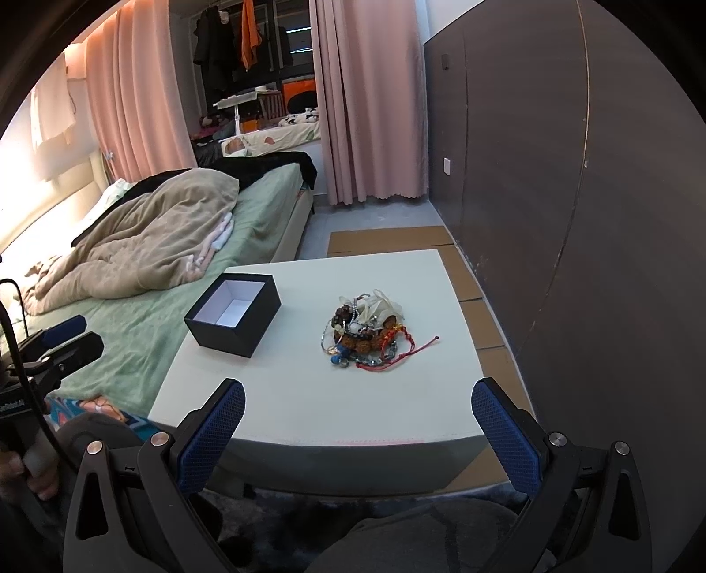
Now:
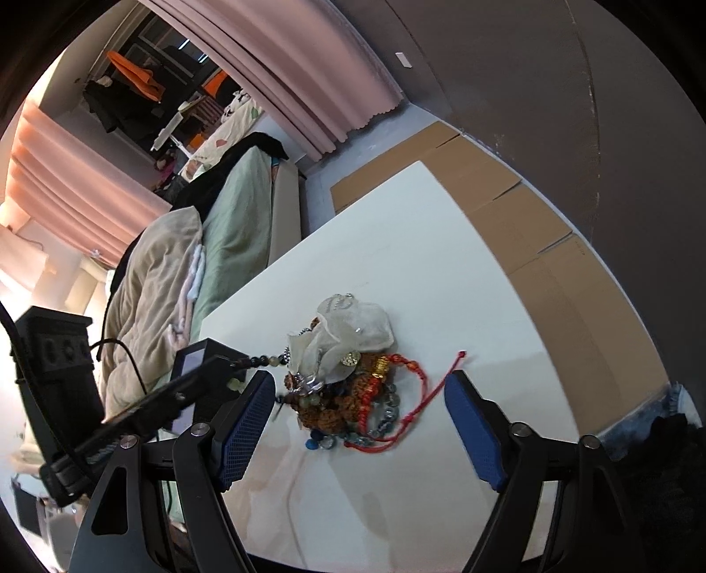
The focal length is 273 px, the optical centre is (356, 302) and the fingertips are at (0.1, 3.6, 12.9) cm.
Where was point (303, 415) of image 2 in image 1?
[344, 338]
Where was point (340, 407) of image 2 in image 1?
[372, 340]
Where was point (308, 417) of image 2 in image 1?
[350, 341]
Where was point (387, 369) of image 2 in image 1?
[397, 331]
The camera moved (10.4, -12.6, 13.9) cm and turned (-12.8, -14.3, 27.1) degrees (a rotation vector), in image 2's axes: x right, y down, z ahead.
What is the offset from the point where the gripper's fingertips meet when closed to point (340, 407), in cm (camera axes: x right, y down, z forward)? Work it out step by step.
Same point in image 1: (372, 340)
Lens distortion: small
Without the rotation = (372, 340) rotated by (12.8, 14.3, -27.1) degrees = (442, 252)
Parallax in y = 252 − 407 = -155 px
Pixels from centre = 252 − 302 = -50 px
Depth = (focal length × move down − pixels from centre × move ahead) / parallax = (273 × (-12.6) − (-50) × 13.9) / (-155) = (-3439.8 − (-695)) / (-155) = -2744.8 / (-155) = 17.7 cm
Right of the camera ≈ -1.1 cm
Down from the camera ≈ 7.1 cm
Offset = (right, down, depth) − fingertips = (-1.1, 7.1, 17.7) − (0.1, 3.6, 12.9) = (-1.2, 3.5, 4.8) cm
Is that point where the fingertips would close? no
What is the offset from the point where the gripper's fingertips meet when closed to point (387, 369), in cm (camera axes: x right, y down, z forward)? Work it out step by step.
Same point in image 1: (397, 331)
Lens distortion: small
Without the rotation = (397, 331) rotated by (12.8, 14.3, -27.1) degrees = (464, 231)
Parallax in y = 231 − 369 = -138 px
Pixels from centre = 231 − 302 = -71 px
Depth = (focal length × move down − pixels from centre × move ahead) / parallax = (273 × (-12.6) − (-71) × 13.9) / (-138) = (-3439.8 − (-986.9)) / (-138) = -2452.9 / (-138) = 17.8 cm
Right of the camera = (x − centre x) × depth / focal length = (387 − 356) × 17.8 / 273 = 2.0 cm
Down from the camera = (y − centre y) × depth / focal length = (369 − 302) × 17.8 / 273 = 4.4 cm
Offset = (right, down, depth) − fingertips = (2.0, 4.4, 17.8) − (0.1, 3.6, 12.9) = (1.9, 0.8, 4.9) cm
Is that point where the fingertips would close? no
